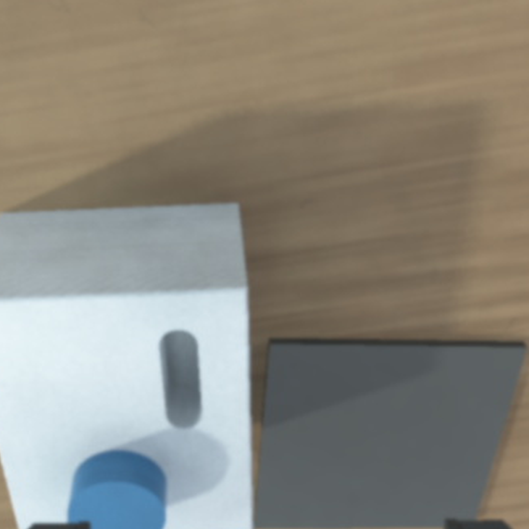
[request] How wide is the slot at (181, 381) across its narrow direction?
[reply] 0.008 m
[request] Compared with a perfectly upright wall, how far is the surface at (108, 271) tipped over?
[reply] 0 degrees
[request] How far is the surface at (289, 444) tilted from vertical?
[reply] 90 degrees
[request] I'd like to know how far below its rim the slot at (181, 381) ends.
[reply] 0.014 m
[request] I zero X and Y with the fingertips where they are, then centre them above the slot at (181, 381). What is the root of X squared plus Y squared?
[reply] 0.014 m
